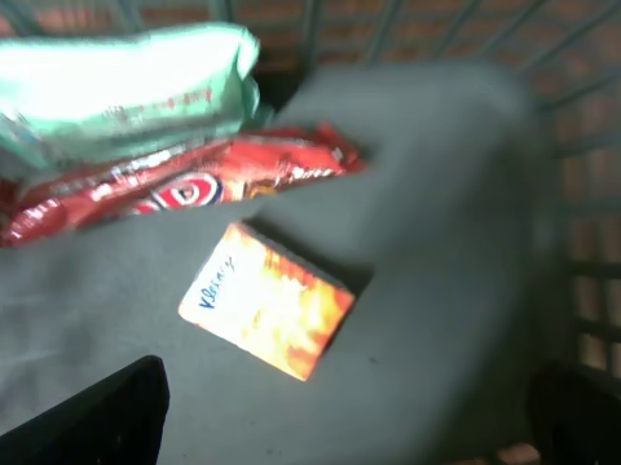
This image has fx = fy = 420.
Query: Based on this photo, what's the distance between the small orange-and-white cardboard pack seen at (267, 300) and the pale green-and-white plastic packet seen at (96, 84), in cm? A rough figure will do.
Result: About 12 cm apart.
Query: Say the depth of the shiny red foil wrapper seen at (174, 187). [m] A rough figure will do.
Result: Approximately 0.21 m.
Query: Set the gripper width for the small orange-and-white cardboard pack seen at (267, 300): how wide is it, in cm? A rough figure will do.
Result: Around 7 cm, I'd say.
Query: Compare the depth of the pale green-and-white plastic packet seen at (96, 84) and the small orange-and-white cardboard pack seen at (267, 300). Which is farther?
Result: The small orange-and-white cardboard pack is farther.
